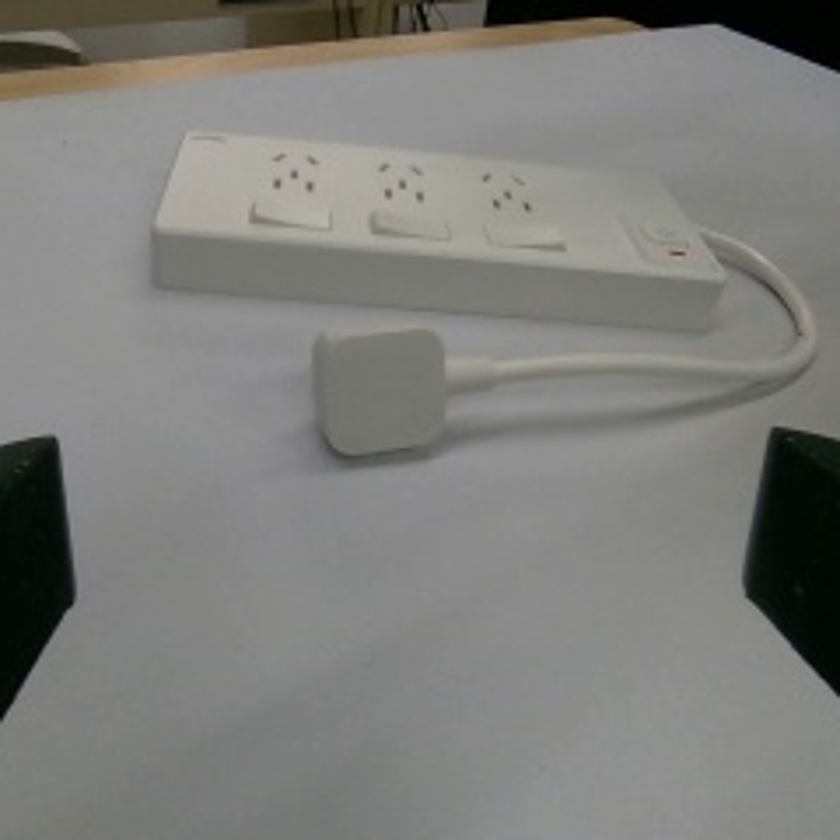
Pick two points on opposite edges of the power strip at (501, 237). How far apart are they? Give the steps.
Real size ~ 20.9 cm
Opposite edges: (160, 207), (711, 256)
Size in the image = sqrt((711 - 160)**2 + (256 - 207)**2) = 553 px
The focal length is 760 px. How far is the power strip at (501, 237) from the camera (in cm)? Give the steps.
Distance from the camera = focal length * real size / size in the image = 760 * 20.9 / 553 = 28.7 cm
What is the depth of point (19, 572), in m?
0.075
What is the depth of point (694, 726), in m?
0.176
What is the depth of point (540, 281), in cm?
28.0
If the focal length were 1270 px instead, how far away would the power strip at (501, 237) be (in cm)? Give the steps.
Distance from the camera = focal length * real size / size in the image = 1270 * 20.9 / 553 = 48.0 cm
